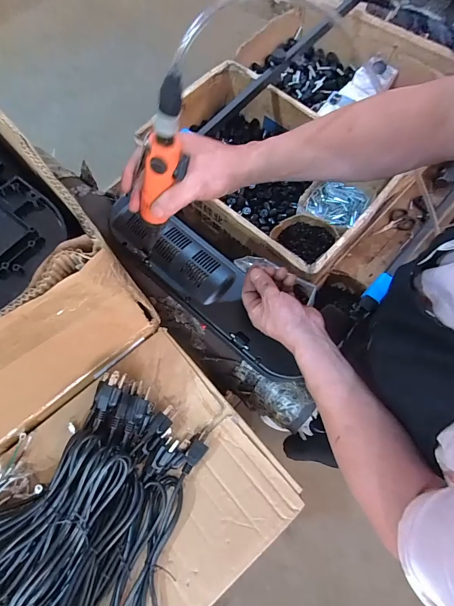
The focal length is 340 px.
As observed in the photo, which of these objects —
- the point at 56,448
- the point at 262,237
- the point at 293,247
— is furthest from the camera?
the point at 293,247

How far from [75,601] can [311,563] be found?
117.2 centimetres

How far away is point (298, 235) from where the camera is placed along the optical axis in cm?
84.9

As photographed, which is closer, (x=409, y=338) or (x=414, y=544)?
(x=414, y=544)

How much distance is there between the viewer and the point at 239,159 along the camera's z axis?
0.409 metres

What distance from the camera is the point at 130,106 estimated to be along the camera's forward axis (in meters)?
1.733

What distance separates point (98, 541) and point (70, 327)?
29.9 centimetres

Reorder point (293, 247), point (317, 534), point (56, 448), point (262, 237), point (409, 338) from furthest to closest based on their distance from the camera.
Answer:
point (317, 534), point (293, 247), point (262, 237), point (56, 448), point (409, 338)

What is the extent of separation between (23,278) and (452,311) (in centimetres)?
42.1

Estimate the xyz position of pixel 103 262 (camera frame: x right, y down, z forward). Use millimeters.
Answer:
(-117, -38, 313)

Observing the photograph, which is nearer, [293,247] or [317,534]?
[293,247]

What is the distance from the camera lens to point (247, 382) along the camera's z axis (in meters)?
0.606

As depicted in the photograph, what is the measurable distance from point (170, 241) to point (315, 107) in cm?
68.9

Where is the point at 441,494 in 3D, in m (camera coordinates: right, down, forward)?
(0.197, 0.177, 0.320)

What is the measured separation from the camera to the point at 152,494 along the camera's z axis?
0.486m

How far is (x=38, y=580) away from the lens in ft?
1.303

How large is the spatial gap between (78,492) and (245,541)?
241 millimetres

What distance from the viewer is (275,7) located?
0.995 metres

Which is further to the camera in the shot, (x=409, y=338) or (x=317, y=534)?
(x=317, y=534)

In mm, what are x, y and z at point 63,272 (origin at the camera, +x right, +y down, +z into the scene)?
(-146, -27, 293)

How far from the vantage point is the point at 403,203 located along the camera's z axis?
1.001 meters

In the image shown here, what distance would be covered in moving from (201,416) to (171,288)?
0.735 feet

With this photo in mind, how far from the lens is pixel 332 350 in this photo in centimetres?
46.8
